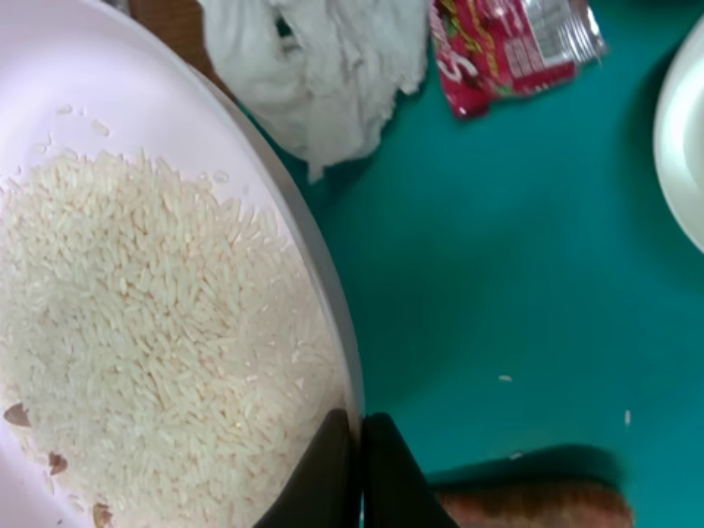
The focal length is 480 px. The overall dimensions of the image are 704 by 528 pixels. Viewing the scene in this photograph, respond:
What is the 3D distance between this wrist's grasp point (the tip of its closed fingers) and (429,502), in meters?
0.04

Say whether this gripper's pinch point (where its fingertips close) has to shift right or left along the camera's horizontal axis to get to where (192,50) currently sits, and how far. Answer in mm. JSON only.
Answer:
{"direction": "left", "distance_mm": 95}

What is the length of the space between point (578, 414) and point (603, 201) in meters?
0.10

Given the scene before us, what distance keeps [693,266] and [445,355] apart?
120 millimetres

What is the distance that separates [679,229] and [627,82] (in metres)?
0.07

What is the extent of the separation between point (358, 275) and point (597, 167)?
0.13m

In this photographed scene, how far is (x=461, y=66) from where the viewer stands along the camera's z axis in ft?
0.67

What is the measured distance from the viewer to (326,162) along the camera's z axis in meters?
0.22

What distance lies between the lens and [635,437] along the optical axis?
0.22m

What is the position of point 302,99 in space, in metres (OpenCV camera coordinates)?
(-0.021, -0.072, 0.208)

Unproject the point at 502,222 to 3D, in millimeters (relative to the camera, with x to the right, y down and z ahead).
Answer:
(74, -20, 232)

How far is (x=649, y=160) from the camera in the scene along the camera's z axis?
20.5 centimetres

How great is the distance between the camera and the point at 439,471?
0.859 feet

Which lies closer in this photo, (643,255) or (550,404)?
(643,255)

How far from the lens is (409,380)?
260 millimetres

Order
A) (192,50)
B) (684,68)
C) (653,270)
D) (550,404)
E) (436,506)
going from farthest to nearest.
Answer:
1. (192,50)
2. (550,404)
3. (653,270)
4. (684,68)
5. (436,506)

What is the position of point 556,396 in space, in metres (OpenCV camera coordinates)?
(0.102, 0.066, 0.234)

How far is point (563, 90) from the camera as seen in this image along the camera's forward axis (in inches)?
8.41

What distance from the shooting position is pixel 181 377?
0.11 meters

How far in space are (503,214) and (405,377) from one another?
101 mm

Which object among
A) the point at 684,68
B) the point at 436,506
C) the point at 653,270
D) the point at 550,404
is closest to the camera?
the point at 436,506

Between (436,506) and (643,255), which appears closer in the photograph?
(436,506)

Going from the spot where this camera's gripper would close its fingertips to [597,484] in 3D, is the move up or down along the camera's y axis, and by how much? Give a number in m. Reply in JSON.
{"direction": "down", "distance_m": 0.069}

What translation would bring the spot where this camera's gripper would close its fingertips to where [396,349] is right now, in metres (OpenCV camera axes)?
(0.024, 0.013, 0.165)

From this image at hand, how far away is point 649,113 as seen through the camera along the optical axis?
0.20m

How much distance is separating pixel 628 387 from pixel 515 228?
0.303ft

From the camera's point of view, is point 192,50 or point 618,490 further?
point 192,50
